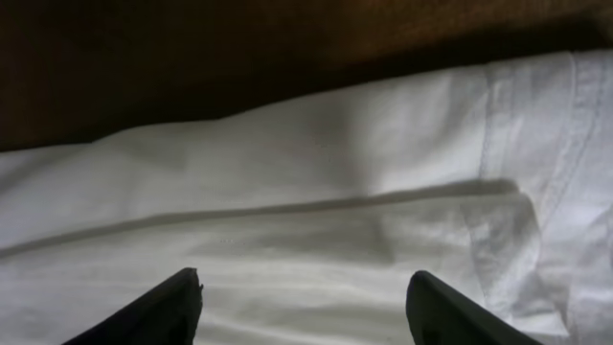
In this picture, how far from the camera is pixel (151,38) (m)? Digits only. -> 0.133
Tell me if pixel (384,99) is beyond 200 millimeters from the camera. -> No.
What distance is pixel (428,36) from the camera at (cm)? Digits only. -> 10.6
